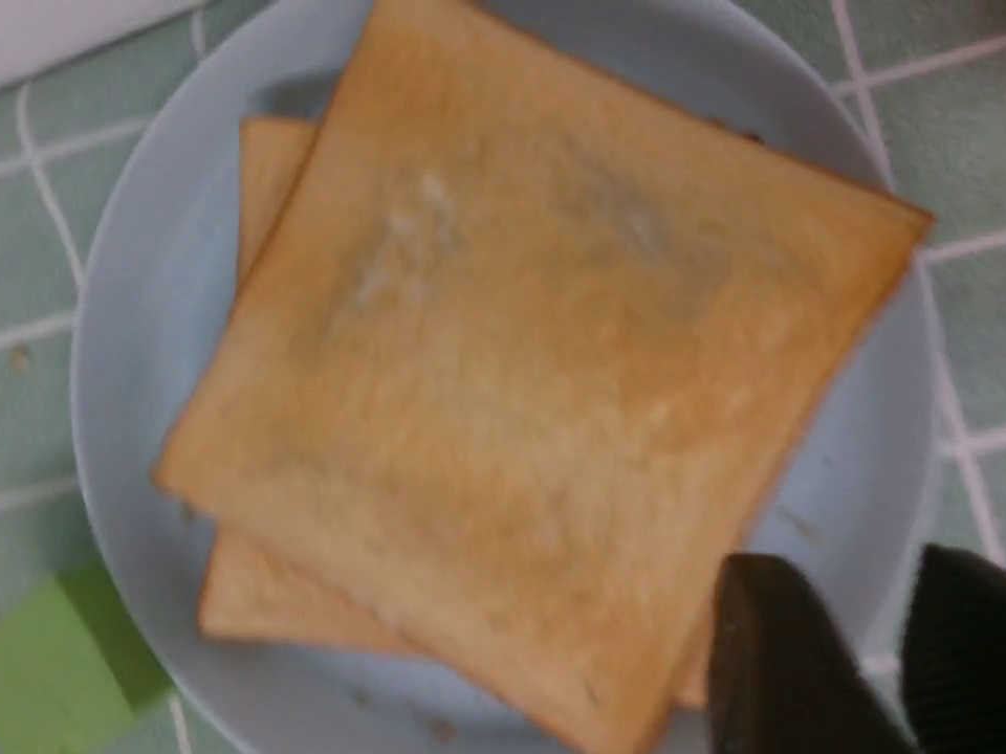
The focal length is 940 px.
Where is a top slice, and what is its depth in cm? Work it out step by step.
Position in the image: (525, 378)
Opposite edges: (265, 249), (766, 487)
Size in pixels = √((766 - 265)² + (487 - 249)²) = 555 px
Real size ≈ 11.5 cm
Distance = focal length · real size / size in pixels = 940 · 11.5 / 555 = 19.5 cm
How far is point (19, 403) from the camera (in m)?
0.262
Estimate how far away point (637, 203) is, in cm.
19.0
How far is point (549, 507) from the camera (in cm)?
19.3
